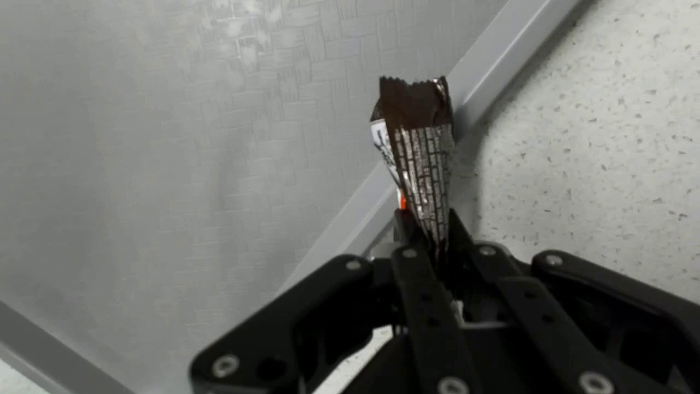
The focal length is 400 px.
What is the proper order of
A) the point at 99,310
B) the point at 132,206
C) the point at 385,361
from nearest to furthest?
the point at 385,361, the point at 132,206, the point at 99,310

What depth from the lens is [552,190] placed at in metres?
0.190

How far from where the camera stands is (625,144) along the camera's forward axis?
180mm

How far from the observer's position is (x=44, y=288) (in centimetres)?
24.0

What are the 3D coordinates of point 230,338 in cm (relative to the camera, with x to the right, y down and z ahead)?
(-2.8, 3.3, 9.1)

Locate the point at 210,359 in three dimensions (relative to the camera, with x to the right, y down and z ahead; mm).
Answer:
(-30, 35, 84)

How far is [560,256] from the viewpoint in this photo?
0.122 meters

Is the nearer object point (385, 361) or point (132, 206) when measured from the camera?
point (385, 361)

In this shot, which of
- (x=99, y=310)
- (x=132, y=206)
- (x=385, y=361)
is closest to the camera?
(x=385, y=361)

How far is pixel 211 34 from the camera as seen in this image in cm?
18.8

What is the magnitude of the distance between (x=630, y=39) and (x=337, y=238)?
6.16 inches

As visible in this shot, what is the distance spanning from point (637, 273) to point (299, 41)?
197mm

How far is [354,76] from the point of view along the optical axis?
18.5 centimetres

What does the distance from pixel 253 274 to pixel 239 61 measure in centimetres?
11.2

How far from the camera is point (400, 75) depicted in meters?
0.182

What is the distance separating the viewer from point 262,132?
0.198 meters

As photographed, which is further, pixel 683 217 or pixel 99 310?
pixel 99 310

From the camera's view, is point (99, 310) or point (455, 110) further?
point (99, 310)

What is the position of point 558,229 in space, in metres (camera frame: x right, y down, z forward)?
(0.100, 0.018, 0.194)

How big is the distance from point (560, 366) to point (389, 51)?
14.5 cm

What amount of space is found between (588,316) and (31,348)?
0.297 meters

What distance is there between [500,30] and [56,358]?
1.007 feet

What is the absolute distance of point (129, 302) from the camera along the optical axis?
23.5cm
